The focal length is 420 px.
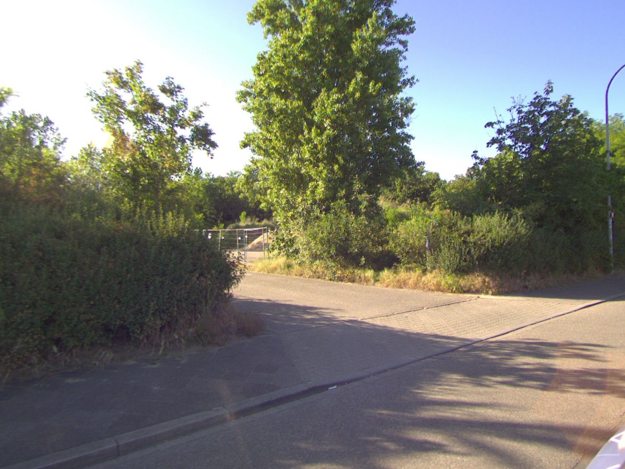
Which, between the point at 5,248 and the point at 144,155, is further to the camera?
the point at 144,155

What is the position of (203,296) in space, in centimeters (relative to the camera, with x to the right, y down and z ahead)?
(-173, 94, 651)

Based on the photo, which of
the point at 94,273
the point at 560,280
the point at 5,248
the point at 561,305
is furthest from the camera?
the point at 560,280

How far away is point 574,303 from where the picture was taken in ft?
34.1

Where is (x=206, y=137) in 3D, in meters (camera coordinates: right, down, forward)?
(-1.67, -1.48, 6.50)

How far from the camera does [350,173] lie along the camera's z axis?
16.1 metres

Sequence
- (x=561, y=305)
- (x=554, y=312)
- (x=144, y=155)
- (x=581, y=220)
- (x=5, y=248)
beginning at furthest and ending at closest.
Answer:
(x=581, y=220) > (x=561, y=305) > (x=554, y=312) > (x=144, y=155) > (x=5, y=248)

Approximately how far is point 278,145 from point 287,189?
6.16 feet

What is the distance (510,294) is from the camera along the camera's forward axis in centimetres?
1125

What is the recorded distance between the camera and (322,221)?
14.3 meters

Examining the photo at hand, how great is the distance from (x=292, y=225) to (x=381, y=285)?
20.6 feet

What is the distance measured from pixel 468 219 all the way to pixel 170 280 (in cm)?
1049

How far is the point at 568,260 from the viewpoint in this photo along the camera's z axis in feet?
51.3

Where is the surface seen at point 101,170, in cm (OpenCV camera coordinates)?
(-356, -104, 682)

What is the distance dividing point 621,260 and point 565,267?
6.42 metres

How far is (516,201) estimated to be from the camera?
48.7 ft

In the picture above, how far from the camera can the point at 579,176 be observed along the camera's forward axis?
15.0 metres

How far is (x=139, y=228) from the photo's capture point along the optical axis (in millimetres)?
5471

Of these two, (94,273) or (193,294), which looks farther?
(193,294)

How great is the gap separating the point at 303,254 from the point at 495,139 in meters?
8.28

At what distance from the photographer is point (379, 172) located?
16.7 m

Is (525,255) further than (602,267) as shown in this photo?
No

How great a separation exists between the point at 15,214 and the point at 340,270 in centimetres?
1106
